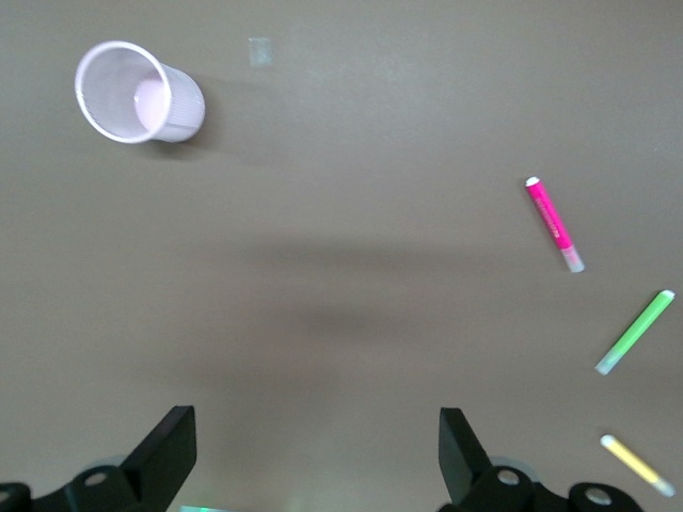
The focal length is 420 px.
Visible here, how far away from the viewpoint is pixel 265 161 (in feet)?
1.628

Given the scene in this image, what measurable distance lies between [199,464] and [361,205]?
451 mm

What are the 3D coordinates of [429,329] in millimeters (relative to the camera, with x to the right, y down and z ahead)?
(111, 90, 543)

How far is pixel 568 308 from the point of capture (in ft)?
1.736

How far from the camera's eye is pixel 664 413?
0.561m

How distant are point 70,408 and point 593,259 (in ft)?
2.432

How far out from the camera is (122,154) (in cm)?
49.9

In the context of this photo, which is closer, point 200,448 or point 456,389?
point 456,389

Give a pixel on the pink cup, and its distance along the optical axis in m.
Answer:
[139,93], 0.478 m

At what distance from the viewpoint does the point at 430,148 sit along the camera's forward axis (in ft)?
1.594

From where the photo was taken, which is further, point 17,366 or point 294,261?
point 17,366

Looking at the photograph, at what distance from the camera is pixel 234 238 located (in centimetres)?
52.1

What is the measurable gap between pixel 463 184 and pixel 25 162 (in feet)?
1.764

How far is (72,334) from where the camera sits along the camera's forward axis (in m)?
0.562

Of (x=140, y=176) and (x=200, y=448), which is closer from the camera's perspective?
(x=140, y=176)

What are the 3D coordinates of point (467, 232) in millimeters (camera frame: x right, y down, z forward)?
(151, -35, 509)

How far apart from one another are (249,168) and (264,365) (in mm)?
263

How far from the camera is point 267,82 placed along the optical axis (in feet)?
1.553
